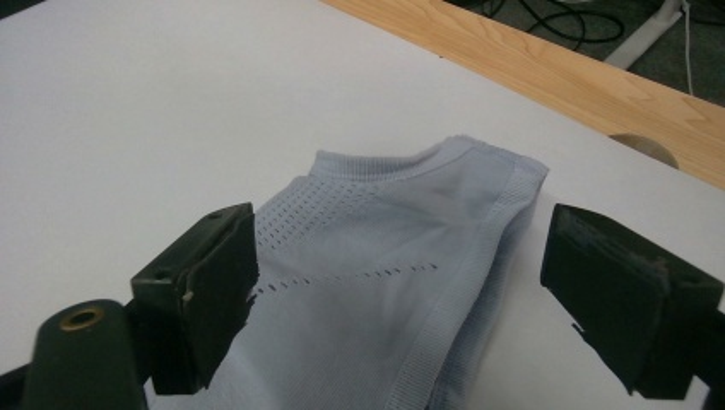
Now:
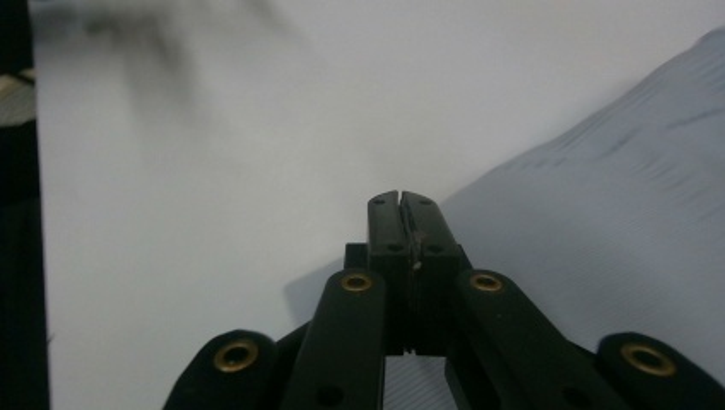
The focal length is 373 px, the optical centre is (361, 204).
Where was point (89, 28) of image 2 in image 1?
out of view
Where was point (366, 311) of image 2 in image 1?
on the gripper
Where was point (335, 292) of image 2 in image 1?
on the gripper
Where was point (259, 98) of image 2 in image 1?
out of view
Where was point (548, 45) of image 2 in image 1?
[235, 154]
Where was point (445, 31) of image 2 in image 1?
[135, 159]
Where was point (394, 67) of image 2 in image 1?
[69, 221]
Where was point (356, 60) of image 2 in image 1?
[29, 221]
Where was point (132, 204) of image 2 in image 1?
out of view
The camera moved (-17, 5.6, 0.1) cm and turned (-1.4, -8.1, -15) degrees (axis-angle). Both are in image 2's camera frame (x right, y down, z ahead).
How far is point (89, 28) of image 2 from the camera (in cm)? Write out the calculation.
Same point in image 1: out of view, so can't triangulate
Estimated depth ≈ 30.3 cm
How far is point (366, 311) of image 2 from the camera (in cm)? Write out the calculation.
Same point in image 1: it moves with the camera, so can't triangulate
Estimated depth ≈ 6.6 cm
